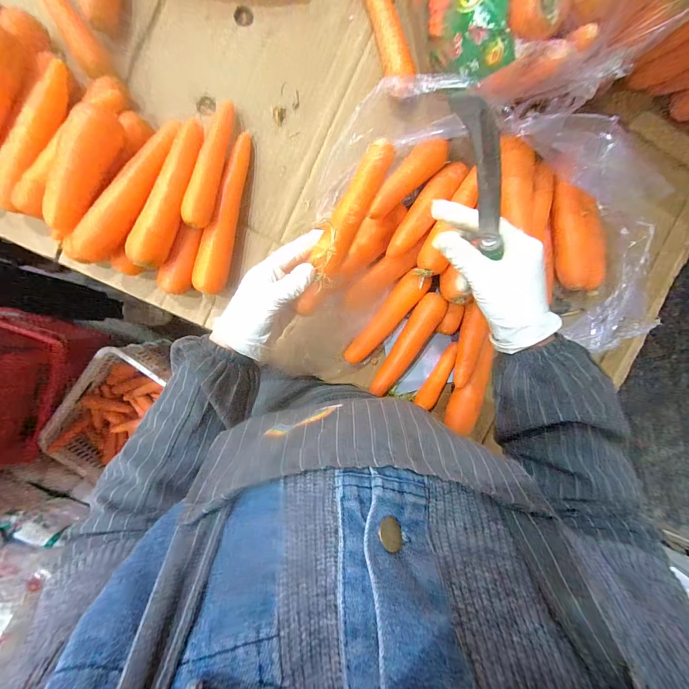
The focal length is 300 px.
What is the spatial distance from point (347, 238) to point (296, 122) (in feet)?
0.779

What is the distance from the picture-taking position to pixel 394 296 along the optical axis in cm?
39.5

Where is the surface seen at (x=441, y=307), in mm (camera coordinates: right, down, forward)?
(127, -48, 391)

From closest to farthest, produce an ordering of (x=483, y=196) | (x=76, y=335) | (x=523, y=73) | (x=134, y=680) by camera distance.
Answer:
(x=134, y=680), (x=483, y=196), (x=523, y=73), (x=76, y=335)

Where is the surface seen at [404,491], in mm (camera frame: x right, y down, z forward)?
(35, 87, 178)

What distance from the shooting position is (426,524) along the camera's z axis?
17.1 cm

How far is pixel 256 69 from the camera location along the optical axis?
38.8 cm

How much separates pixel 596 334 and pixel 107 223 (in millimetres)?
633

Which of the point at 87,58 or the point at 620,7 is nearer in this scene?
the point at 620,7

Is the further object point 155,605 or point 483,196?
point 483,196

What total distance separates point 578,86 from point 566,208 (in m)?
0.127

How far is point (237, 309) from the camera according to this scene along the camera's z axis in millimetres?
291

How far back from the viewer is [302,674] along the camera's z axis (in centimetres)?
12.5

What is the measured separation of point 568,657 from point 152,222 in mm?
473

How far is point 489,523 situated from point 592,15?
0.396m

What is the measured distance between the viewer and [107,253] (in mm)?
355

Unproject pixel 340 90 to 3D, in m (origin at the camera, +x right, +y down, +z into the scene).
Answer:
(-0.005, -0.333, 0.394)

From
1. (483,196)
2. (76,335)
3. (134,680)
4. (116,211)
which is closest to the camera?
(134,680)

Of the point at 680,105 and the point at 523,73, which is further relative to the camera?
the point at 680,105

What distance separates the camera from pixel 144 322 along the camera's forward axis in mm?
1190

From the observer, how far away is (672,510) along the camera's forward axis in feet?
1.625

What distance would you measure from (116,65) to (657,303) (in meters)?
0.798

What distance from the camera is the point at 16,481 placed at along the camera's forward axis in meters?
0.876
